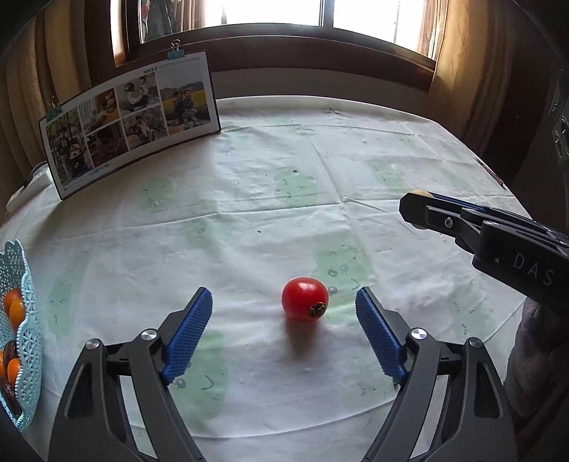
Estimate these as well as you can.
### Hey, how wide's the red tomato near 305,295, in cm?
2.8 centimetres

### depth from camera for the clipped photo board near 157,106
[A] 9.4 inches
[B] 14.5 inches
A

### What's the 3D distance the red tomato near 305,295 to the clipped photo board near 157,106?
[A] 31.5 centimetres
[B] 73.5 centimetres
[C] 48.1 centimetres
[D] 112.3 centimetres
A

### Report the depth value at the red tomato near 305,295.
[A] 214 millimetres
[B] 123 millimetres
B

